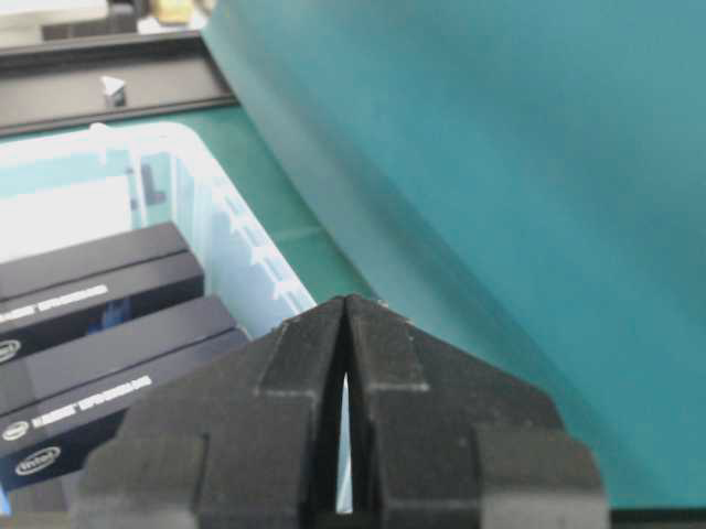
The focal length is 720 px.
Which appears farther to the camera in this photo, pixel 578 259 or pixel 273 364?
pixel 578 259

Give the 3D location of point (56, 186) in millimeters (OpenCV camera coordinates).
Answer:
(-177, -53, 434)

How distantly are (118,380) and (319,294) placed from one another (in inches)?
9.02

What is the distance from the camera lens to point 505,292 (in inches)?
18.79

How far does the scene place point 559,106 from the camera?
1.350 feet

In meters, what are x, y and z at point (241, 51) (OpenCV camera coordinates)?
(-0.112, -0.233, 0.747)

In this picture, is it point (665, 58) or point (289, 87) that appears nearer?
point (665, 58)

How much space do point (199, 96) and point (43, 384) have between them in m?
0.464

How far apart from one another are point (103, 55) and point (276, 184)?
27.9cm

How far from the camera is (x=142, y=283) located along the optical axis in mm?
417

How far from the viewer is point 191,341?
1.279ft

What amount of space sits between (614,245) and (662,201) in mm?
39

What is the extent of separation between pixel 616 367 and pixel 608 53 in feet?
0.567

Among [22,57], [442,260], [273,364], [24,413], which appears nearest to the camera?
[273,364]

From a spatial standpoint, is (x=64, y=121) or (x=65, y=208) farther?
(x=64, y=121)

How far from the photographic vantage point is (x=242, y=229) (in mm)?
402

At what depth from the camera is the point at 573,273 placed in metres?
0.426

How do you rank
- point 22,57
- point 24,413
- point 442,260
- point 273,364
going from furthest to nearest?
point 22,57
point 442,260
point 24,413
point 273,364

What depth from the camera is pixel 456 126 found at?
0.491 meters

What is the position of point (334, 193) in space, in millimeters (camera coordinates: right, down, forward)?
(-12, -70, 623)

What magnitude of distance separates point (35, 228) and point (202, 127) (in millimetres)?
311

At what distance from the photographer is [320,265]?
598mm

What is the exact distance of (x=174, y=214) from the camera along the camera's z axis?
18.82 inches
